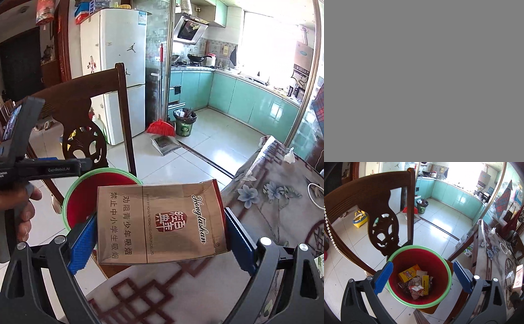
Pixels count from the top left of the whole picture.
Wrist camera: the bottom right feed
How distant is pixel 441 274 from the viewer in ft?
1.064

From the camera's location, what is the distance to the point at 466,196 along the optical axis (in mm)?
1812

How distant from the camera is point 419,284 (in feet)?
1.128

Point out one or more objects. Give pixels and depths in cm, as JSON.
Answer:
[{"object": "part-filled bin", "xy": [447, 268], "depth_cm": 28.2}]

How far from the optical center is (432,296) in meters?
0.265

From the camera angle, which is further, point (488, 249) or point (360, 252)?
point (360, 252)

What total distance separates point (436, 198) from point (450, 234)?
1.668 metres

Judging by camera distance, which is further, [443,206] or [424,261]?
[443,206]

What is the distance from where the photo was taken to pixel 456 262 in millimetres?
99

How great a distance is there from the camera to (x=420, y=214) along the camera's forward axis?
1654 millimetres

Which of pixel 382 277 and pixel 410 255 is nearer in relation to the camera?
pixel 382 277

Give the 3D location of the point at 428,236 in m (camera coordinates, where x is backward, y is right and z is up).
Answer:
(-1.294, 0.084, 0.056)

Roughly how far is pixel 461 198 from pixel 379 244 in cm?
254.3

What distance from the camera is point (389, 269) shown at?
0.096 metres

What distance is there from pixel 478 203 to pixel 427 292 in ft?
8.477

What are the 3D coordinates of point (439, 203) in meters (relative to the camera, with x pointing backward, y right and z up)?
(-2.317, 0.534, 1.213)

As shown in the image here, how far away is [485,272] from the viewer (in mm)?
210

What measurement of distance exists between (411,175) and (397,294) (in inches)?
19.32
